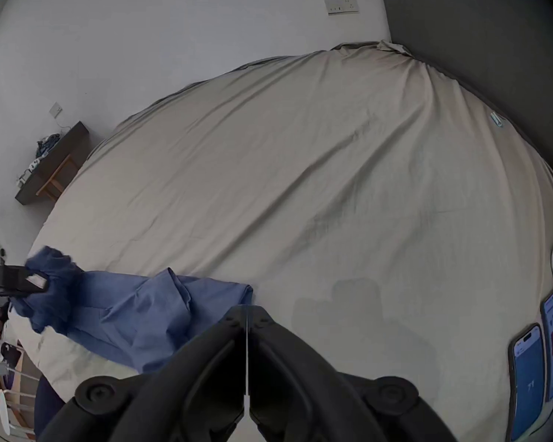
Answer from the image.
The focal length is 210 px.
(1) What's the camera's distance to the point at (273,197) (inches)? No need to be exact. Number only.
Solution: 13
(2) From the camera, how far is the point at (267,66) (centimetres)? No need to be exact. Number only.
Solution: 87
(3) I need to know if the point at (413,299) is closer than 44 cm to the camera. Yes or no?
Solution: yes
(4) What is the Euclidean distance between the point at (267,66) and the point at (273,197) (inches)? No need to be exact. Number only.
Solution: 36
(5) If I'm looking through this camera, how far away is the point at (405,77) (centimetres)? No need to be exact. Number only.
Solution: 50
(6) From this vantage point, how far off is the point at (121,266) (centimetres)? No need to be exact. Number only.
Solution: 32
